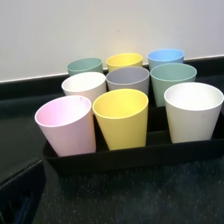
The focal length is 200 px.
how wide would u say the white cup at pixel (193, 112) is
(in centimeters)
approx. 6.8 cm
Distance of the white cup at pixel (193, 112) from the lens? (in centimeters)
approx. 24.2 cm
